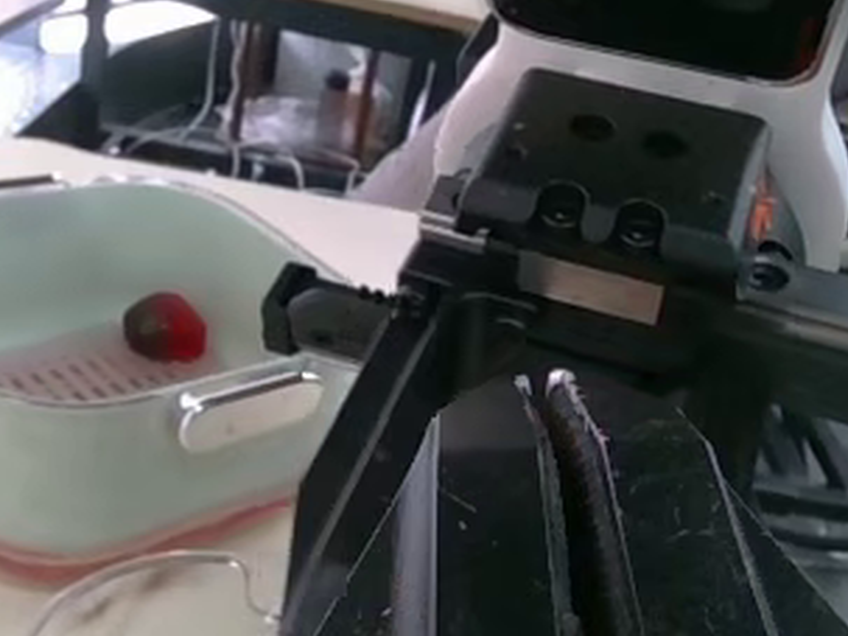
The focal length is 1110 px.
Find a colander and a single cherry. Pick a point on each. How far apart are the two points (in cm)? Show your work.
Colander: at (18, 256), depth ≈ 42.9 cm
Single cherry: at (166, 323), depth ≈ 43.7 cm
Gap in the image plane ≈ 6.2 cm
Depth gap = 43.7 - 42.9 = 0.8 cm
Straight-line distance = sqrt(gap in the image plane^2 + depth gap^2) = sqrt(6.2^2 + 0.8^2) = 6.3 cm
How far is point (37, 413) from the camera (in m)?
0.306
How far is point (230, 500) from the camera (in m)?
0.367
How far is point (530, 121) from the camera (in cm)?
14.5
